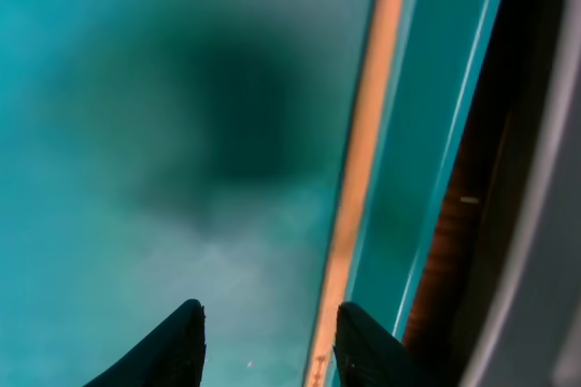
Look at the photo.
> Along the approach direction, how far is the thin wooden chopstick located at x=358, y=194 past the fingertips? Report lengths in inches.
Roughly 1.2 in.
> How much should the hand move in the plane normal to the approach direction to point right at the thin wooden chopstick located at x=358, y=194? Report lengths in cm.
Shift 2.9 cm to the right and 2.4 cm up.
